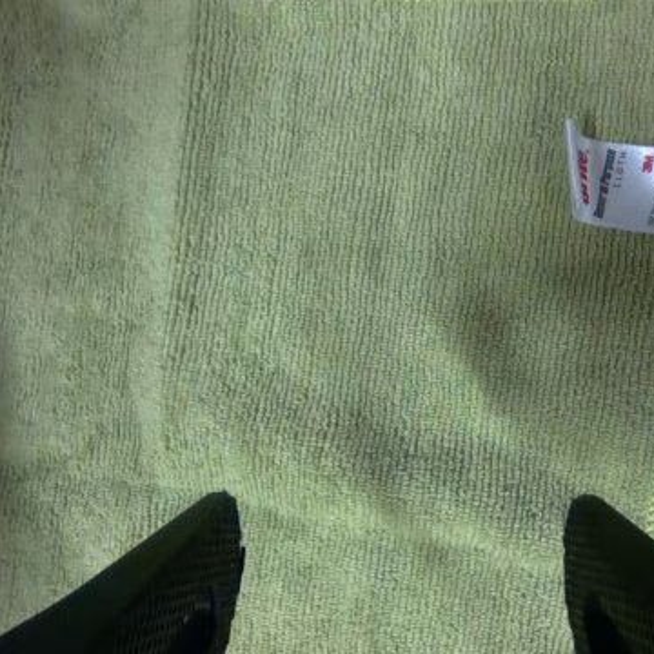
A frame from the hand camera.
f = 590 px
jaw tip to the green cloth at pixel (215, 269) distance (millimetres) ... 107
the white label distance (gripper tips) (millimetres) ... 109
